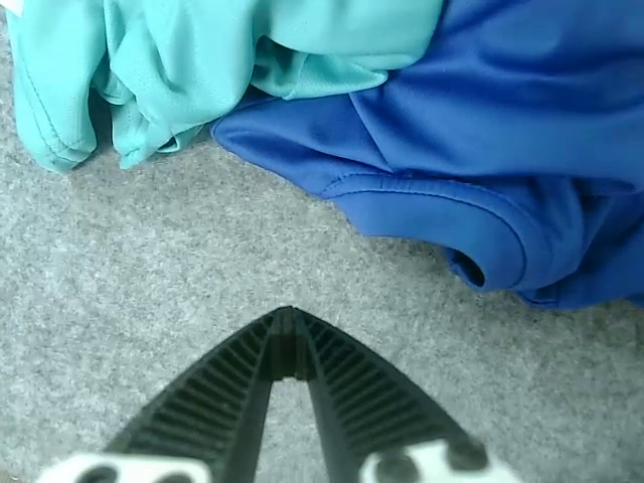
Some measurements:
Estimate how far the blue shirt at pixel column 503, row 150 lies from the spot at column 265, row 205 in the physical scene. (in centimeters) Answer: Roughly 10.4 cm.
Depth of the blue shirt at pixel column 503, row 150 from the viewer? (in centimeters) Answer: Roughly 15.6 cm.
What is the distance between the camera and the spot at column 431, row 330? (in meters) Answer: Maybe 0.198 m.
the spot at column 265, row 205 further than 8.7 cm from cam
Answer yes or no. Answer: Yes
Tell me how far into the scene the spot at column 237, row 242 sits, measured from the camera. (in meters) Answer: It's 0.212 m away.
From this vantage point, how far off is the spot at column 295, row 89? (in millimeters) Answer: Somewhere near 184 mm.
